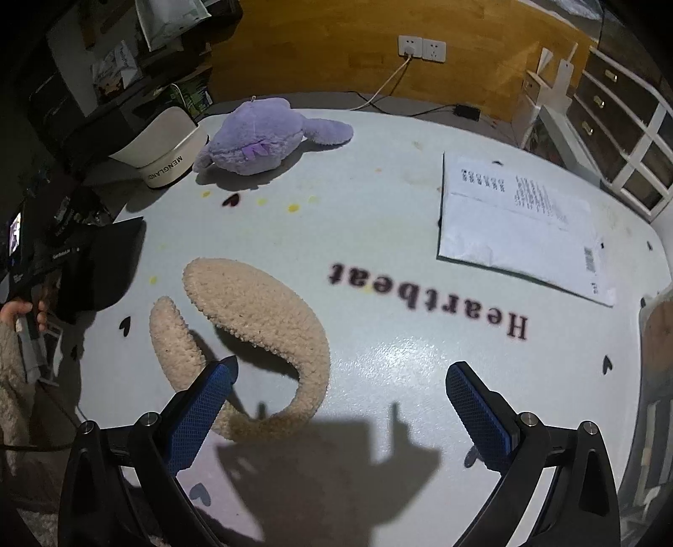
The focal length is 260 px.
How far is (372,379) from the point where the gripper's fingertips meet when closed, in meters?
0.100

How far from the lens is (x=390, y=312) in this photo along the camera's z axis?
9.45 inches

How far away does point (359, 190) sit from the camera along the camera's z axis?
308 mm

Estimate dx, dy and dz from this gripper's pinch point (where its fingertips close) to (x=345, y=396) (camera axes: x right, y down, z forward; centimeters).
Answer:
(0.4, 5.6, 8.3)

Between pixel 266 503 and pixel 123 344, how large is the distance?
0.269m

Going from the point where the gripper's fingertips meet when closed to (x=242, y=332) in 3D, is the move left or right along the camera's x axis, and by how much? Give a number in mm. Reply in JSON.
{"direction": "left", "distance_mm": 63}

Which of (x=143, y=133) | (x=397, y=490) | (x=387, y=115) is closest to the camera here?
(x=397, y=490)

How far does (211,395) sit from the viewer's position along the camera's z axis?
0.089 metres

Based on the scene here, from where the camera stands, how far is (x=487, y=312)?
0.228 meters

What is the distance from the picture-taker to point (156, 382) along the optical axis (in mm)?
229

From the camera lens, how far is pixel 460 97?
682 mm

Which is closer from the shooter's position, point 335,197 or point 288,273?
point 288,273

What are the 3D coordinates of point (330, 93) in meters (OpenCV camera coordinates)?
(-0.035, -0.796, 0.831)

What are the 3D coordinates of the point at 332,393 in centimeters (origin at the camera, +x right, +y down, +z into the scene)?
(-0.6, 9.0, 21.5)

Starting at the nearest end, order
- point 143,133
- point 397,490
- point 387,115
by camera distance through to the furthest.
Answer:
point 397,490, point 143,133, point 387,115

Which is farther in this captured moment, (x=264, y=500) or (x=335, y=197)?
(x=335, y=197)

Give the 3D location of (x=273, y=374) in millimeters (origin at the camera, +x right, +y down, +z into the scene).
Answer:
(-61, 78, 226)

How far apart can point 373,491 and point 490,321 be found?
193mm

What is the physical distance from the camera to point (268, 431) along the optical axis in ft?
0.553

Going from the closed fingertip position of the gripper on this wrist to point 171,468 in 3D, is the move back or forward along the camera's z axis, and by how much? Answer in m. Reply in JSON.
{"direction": "back", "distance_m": 0.077}

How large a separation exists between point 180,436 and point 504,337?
26.3 centimetres

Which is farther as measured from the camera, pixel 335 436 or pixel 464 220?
pixel 464 220

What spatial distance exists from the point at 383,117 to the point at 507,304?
0.371 meters

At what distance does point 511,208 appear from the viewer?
265mm

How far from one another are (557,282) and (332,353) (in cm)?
26.7

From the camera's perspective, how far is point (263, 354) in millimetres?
235

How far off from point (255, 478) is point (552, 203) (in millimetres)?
492
